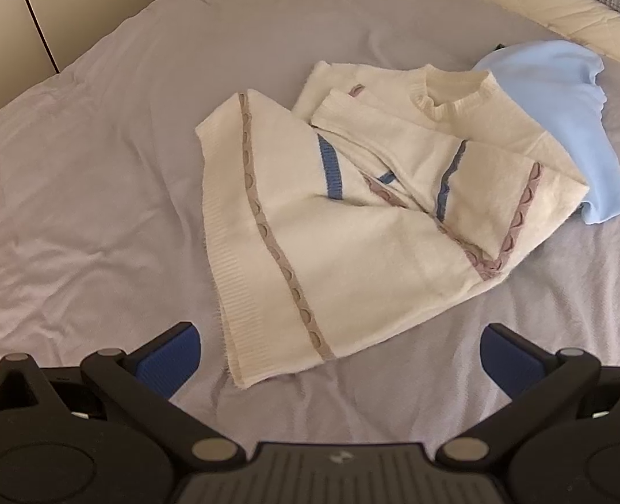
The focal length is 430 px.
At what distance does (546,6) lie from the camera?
2.368 feet

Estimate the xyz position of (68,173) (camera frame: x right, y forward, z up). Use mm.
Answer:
(-488, 756, 149)

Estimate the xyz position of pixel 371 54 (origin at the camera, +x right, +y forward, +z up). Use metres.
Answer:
(0.110, 0.727, 0.362)

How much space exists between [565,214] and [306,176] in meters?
0.352

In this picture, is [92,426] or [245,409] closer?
[92,426]

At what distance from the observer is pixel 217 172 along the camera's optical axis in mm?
631

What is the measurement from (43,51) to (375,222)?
1982 mm

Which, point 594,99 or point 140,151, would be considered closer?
point 594,99

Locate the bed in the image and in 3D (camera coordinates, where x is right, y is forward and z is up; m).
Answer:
(64, 178), at (-0.493, 0.750, 0.139)

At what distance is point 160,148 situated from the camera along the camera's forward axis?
713 millimetres

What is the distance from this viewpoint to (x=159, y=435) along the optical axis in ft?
0.219

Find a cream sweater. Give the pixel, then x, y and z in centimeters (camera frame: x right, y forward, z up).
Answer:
(352, 212), at (5.7, 58.3, 5.4)

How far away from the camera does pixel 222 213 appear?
608 millimetres

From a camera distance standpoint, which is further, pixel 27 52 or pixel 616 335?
pixel 27 52

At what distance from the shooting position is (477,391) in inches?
17.75

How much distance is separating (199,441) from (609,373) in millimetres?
87

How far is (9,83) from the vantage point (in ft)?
5.281

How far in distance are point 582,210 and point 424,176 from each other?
0.236 metres

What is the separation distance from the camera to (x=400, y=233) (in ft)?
1.874
